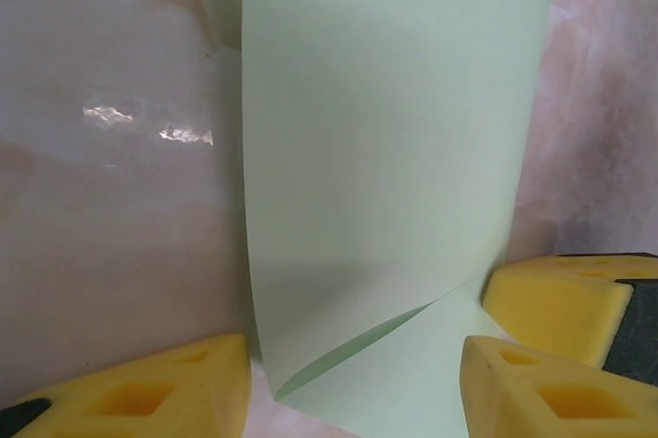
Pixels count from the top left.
| the paper at <394, 29> alignment move from the gripper axis | 9 millimetres to the right, 60 millimetres up |
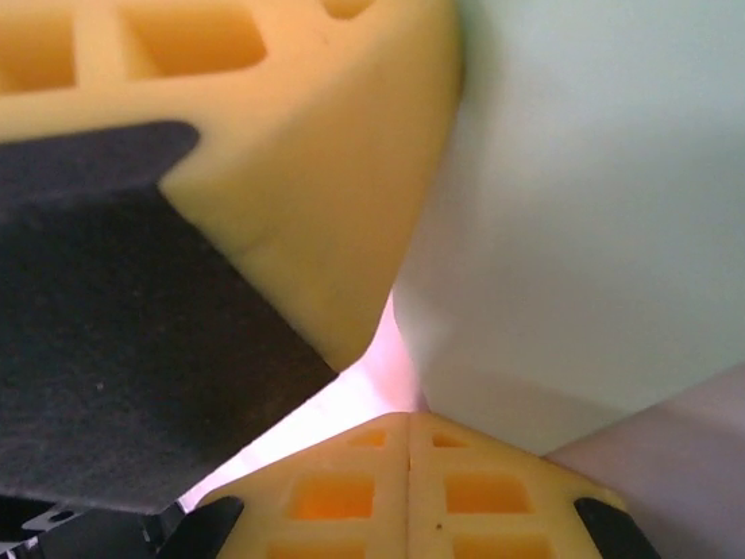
| the paper at <629, 234> alignment move from the gripper axis | 22 millimetres to the right, 49 millimetres up |
